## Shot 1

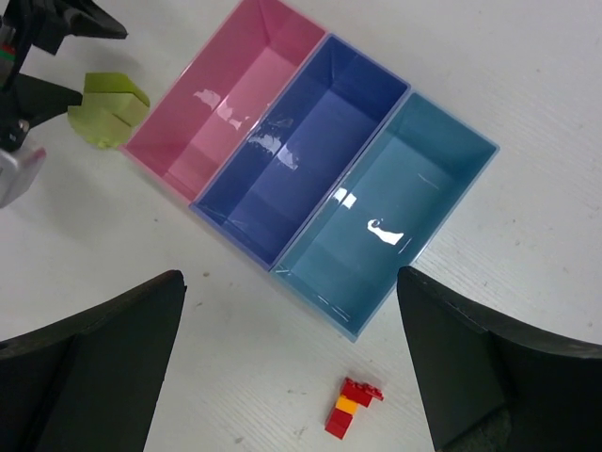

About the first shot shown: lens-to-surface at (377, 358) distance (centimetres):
31
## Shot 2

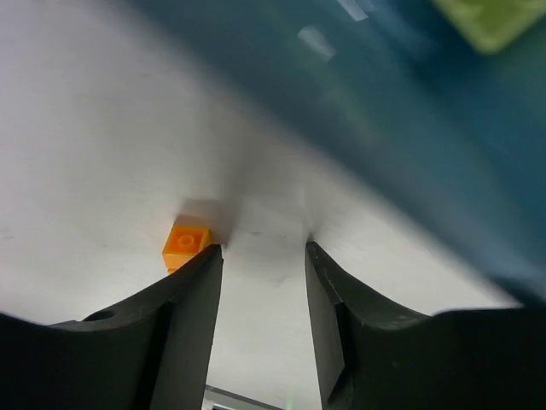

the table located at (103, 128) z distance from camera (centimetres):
12
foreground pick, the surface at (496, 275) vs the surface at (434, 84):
surface at (434, 84)
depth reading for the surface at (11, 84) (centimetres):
11
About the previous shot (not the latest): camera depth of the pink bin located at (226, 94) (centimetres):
35
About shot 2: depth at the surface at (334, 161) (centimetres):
12
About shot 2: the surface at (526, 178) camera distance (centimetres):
12
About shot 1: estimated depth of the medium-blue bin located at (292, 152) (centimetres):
34
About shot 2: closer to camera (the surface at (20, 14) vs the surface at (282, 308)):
surface at (20, 14)
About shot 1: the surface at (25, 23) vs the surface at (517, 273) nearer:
surface at (25, 23)
